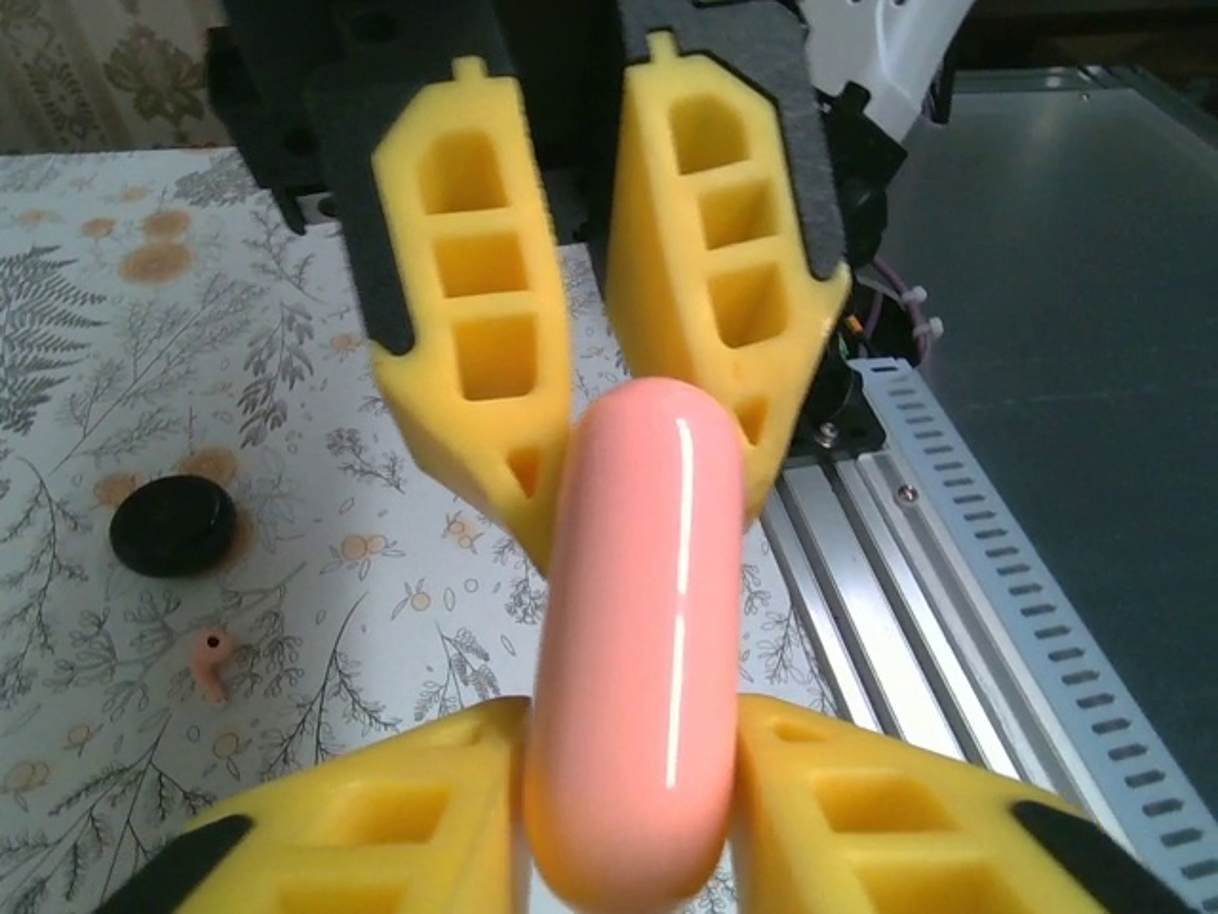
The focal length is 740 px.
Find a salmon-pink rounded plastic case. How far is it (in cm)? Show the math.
Location: (638, 536)
Edges: (543, 641), (737, 651)
Size in the image = √((737 - 543)² + (651 - 641)²) = 194 px
Physical size ≈ 1.9 cm
Depth = focal length · physical size / size in the image = 740 · 1.9 / 194 = 7.2 cm
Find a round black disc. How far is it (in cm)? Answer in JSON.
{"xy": [174, 528], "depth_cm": 31.4}
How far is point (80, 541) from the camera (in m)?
0.33
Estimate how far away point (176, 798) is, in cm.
26.6
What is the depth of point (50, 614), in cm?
30.5
